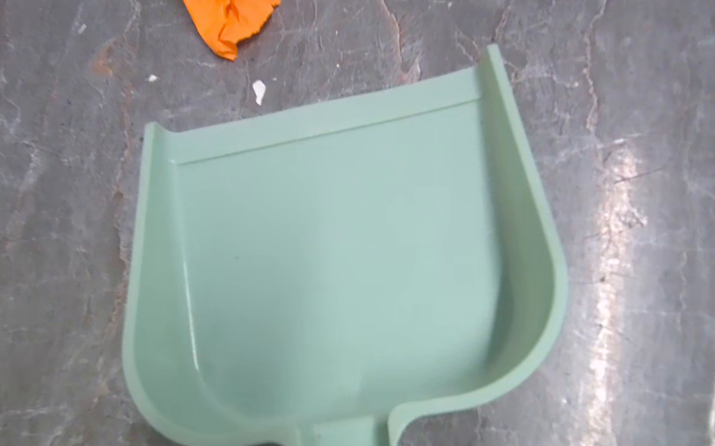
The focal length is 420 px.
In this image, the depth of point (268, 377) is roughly 5.8in.
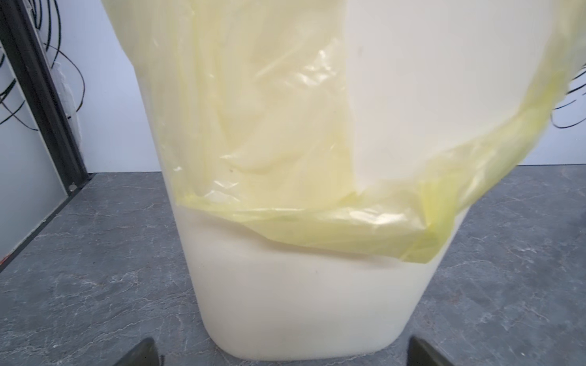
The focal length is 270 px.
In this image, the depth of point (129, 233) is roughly 12.9in.
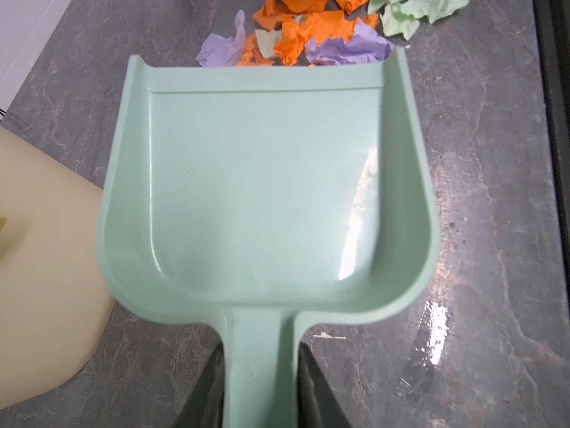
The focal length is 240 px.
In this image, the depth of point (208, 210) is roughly 4.9in.
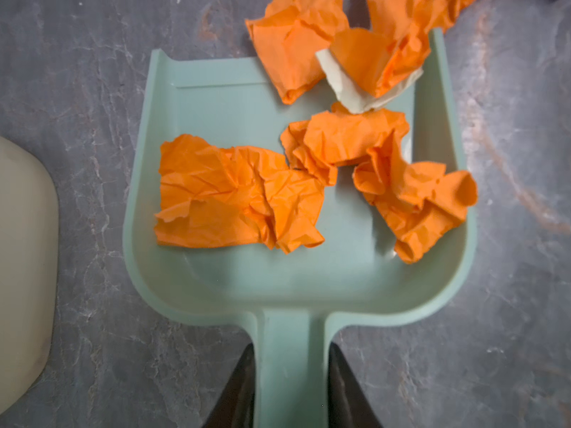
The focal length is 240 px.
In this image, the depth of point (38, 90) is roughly 6.8in.
